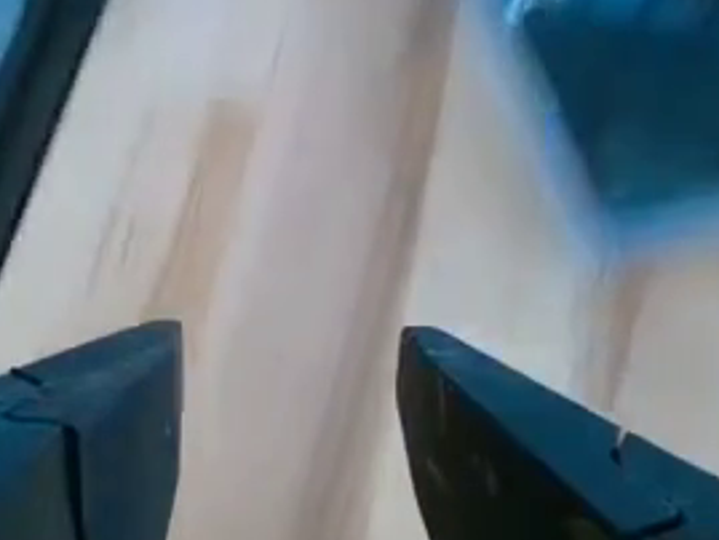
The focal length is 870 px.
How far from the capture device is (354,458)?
0.184 meters

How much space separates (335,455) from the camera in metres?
0.184

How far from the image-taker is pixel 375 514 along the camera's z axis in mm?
180

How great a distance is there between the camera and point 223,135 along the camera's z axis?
0.687 ft

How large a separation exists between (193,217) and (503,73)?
8.6cm

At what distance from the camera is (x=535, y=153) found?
0.213 meters

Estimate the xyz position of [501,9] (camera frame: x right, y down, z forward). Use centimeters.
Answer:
(3.5, -6.7, 22.6)

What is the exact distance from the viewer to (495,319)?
7.77 inches

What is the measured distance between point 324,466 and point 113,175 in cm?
8.5

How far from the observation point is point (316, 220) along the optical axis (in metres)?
0.203

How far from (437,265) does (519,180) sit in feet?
0.098

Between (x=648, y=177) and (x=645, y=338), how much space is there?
0.038 m

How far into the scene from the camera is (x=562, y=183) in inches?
8.28

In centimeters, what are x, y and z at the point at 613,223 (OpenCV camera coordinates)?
(5.6, -1.1, 20.6)

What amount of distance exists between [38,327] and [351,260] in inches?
2.87

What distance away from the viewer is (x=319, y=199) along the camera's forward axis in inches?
8.06

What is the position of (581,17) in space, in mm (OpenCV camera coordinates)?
(55, -64, 225)

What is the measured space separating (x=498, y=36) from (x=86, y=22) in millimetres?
107
